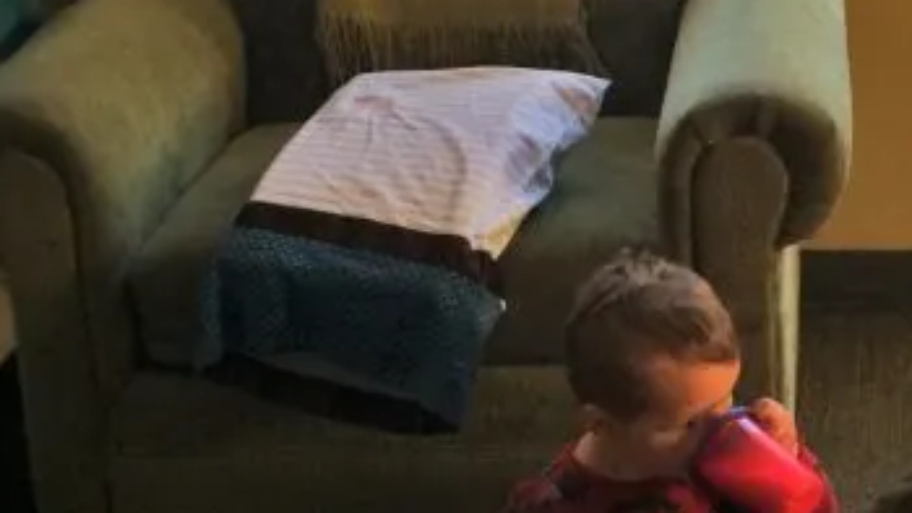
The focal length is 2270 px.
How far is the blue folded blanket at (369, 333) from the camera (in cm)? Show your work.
Endpoints: (204, 278), (484, 362)
Actual size ≈ 31.2 cm
Size in pixels = √((484 − 204)² + (362 − 278)²) = 292 px
Depth = focal length × actual size ÷ size in pixels = 2270 × 31.2 ÷ 292 = 242.5 cm
